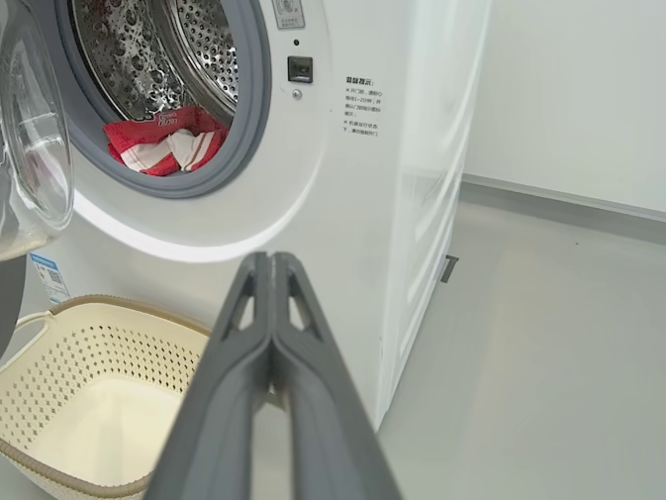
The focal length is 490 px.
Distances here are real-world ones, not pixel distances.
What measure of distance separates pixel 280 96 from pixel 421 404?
19.30 inches

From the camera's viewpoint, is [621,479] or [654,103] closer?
[621,479]

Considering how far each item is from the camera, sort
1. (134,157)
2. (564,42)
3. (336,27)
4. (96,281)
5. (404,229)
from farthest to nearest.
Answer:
(564,42) > (96,281) > (134,157) > (404,229) > (336,27)

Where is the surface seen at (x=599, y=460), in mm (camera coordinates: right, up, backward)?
(336, -269, -677)

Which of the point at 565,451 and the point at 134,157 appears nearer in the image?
the point at 134,157

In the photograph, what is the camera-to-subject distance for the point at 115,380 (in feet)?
2.272

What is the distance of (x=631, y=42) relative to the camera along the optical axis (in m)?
0.862

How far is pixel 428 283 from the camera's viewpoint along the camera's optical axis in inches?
30.34

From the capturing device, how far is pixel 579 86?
0.924 meters

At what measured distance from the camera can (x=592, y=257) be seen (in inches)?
40.83

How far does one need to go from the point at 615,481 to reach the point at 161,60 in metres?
0.829

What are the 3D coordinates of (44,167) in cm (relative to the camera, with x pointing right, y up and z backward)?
(-24.4, 7.1, -38.5)

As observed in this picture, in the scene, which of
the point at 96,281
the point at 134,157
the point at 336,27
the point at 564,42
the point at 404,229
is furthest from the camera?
the point at 564,42

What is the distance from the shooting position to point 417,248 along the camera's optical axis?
0.548 meters

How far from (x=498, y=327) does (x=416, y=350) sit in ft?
0.511

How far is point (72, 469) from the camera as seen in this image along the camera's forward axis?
0.579 meters

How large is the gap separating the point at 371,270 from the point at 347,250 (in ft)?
0.101

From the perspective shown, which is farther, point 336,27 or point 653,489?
point 653,489

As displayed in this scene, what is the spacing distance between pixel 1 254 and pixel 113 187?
0.816 ft

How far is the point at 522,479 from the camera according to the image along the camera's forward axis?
2.122 feet

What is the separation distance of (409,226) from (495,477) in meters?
0.377

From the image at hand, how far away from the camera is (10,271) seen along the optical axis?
0.438 m

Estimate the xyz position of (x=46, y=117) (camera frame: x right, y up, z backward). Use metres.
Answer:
(-0.249, 0.117, -0.397)
